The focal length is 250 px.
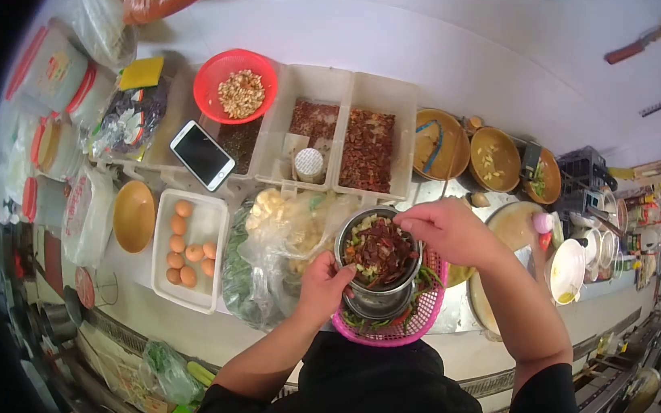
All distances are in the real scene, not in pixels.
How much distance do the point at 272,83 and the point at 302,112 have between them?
15.5 cm

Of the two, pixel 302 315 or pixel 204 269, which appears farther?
pixel 204 269

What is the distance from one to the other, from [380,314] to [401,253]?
167 mm

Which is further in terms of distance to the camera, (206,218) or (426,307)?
(206,218)

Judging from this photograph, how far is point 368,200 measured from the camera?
1.524 feet

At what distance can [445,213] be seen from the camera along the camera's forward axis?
0.270 m

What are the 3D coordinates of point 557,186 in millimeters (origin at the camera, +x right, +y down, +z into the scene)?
(744, -69, 565)

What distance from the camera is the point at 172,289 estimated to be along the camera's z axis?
0.509 meters

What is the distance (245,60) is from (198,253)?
458 millimetres

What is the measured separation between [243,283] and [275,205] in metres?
0.166

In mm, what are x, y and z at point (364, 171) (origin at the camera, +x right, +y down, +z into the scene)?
(80, -83, 581)

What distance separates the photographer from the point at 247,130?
550 millimetres

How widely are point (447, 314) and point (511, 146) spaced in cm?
53.2

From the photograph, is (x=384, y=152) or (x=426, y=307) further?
(x=384, y=152)

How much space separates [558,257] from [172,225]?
3.789ft

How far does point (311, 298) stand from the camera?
0.351 meters

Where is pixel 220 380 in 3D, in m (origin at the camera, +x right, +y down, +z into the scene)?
(-0.195, 0.285, 0.309)

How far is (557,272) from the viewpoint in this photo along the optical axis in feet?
1.795

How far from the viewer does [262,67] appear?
1.559 feet

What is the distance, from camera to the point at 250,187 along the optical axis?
2.029ft

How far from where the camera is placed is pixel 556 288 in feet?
1.835
